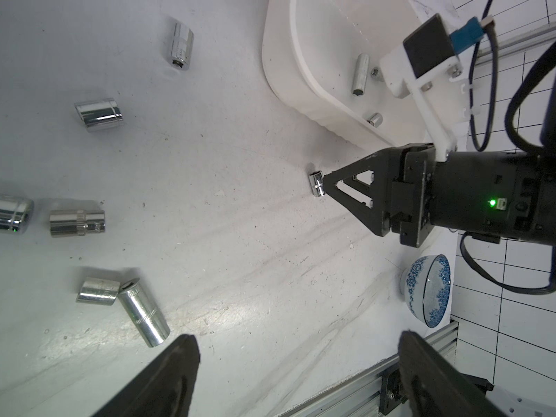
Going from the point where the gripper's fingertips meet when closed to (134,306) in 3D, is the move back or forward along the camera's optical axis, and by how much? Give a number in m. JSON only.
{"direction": "forward", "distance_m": 0.075}

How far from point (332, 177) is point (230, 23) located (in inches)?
6.29

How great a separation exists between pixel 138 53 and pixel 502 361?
894 mm

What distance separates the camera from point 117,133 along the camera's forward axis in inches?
6.65

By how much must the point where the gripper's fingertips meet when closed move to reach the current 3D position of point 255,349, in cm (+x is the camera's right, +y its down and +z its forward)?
(-2.8, 9.2, 15.8)

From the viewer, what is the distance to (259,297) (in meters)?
0.25

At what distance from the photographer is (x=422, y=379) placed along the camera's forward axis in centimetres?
7.5

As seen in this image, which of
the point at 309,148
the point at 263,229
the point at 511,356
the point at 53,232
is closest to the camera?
the point at 53,232

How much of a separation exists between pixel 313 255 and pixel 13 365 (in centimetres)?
25.6

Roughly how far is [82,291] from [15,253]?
1.58 inches

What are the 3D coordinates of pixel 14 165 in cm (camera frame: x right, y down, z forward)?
(-15.2, -2.3, 14.2)

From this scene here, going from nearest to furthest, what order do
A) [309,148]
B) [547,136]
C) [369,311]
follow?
1. [547,136]
2. [309,148]
3. [369,311]

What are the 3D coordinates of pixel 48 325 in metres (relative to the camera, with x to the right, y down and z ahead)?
(-0.145, 0.069, 0.155)

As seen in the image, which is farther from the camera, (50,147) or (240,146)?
(240,146)

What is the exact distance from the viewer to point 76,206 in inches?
6.27

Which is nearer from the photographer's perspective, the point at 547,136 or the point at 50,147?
the point at 547,136

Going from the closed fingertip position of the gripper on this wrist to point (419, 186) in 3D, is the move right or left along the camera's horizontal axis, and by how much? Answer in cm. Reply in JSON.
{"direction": "right", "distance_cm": 9.4}

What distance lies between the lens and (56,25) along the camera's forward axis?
0.484 feet

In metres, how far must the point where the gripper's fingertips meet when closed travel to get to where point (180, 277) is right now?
0.14

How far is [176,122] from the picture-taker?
0.627 feet

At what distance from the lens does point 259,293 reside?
251mm

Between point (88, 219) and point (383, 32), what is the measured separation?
1.245 feet

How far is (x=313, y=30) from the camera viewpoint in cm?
26.7

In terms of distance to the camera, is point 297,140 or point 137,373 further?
point 297,140

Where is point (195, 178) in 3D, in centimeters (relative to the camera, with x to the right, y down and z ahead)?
(-7.0, -2.4, 20.2)

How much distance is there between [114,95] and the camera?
0.546ft

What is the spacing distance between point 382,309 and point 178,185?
39.7cm
